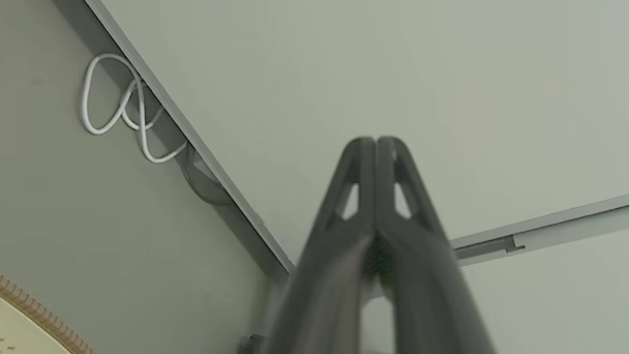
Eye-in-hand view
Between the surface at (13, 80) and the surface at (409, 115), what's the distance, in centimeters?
Roughly 53.2 cm in a straight line.
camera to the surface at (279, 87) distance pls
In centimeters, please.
77.6 cm or so.
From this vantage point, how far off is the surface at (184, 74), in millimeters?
Somewhere near 787 mm.
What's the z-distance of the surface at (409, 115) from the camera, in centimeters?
It's roughly 77.3 cm from the lens.
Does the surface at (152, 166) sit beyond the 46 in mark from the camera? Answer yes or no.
No
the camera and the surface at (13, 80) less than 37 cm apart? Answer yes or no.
No
